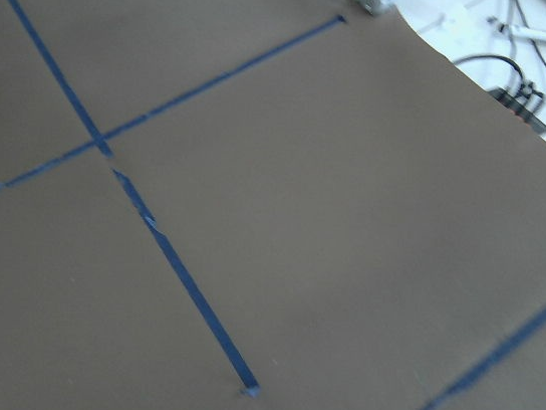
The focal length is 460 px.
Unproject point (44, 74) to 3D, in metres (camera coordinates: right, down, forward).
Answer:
(-0.269, -0.153, 0.542)

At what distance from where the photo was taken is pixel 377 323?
1.356ft

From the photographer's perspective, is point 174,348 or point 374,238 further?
point 374,238

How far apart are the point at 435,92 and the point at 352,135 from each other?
118 mm

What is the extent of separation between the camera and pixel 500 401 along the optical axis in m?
0.386

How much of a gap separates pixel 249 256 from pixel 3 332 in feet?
0.740

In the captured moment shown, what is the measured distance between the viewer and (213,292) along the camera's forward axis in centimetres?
42.2

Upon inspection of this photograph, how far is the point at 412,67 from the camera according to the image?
0.556 m

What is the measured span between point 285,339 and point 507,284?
214 mm

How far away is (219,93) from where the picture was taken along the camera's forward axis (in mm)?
531

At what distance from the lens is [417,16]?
70.8cm

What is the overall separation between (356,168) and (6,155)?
1.219ft

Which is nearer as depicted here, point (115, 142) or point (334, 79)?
point (115, 142)

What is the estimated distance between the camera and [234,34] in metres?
0.577

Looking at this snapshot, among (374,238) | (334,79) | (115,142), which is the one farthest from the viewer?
(334,79)

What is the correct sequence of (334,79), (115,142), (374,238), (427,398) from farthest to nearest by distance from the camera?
(334,79), (115,142), (374,238), (427,398)

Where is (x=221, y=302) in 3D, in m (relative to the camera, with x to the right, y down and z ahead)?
(-0.047, 0.089, 0.418)

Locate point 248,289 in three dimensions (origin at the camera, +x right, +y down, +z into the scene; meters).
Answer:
(-0.023, 0.078, 0.424)

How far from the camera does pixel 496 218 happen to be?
0.465 meters

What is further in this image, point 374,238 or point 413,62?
point 413,62

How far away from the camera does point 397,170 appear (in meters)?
0.488

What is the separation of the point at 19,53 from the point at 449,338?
571 millimetres

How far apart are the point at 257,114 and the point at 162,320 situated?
24.5cm
